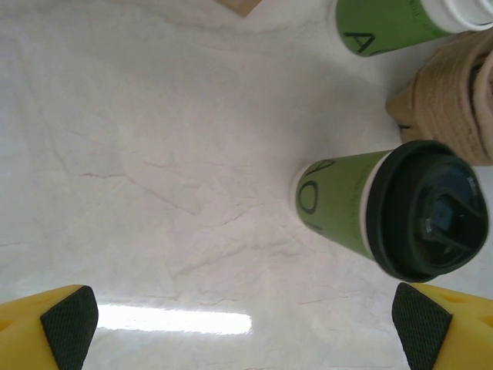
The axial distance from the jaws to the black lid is 0.075 metres.
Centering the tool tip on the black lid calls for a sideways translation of 0.102 metres right.
